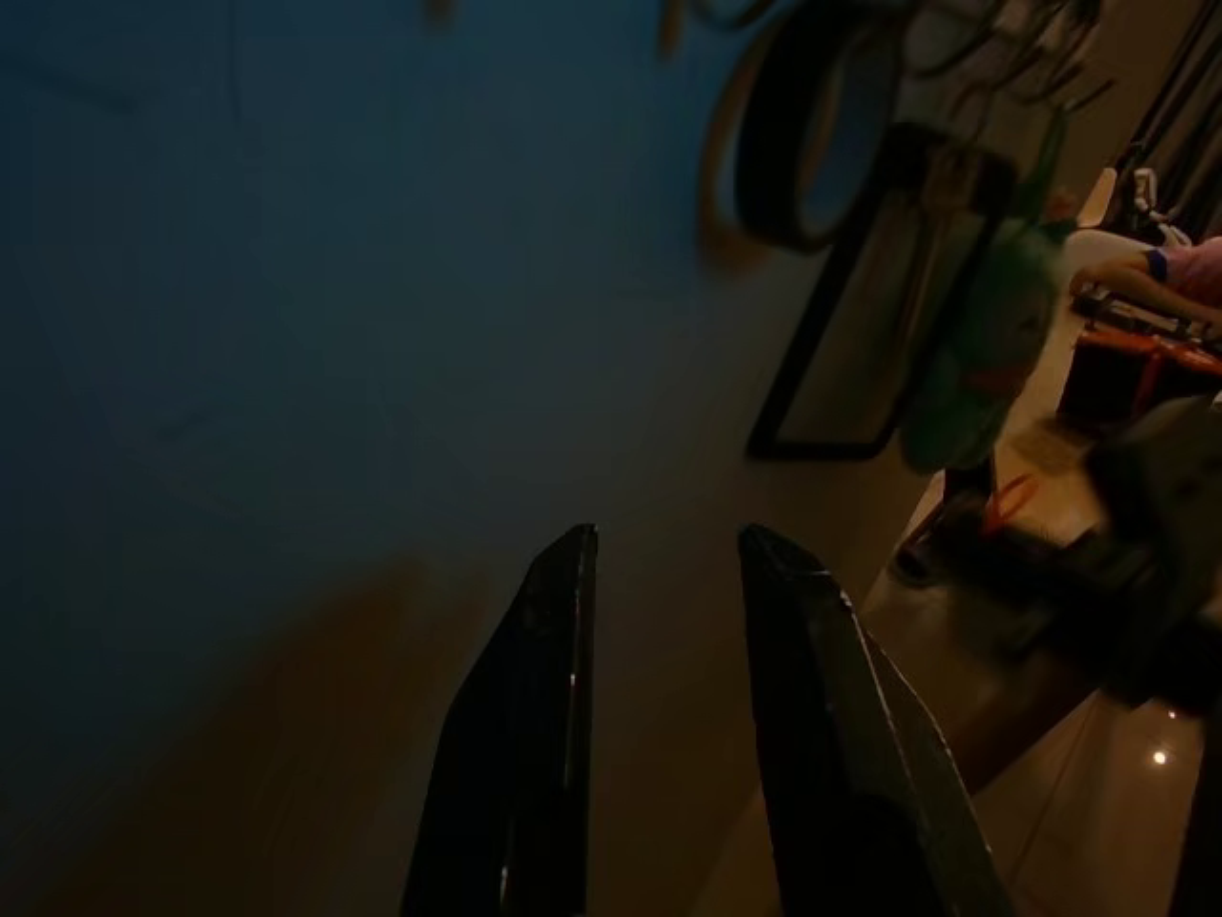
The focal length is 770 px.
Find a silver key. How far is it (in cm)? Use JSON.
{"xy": [951, 172], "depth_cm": 20.9}
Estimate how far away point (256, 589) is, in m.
0.12
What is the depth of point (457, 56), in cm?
10.0
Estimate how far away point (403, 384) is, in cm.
12.3
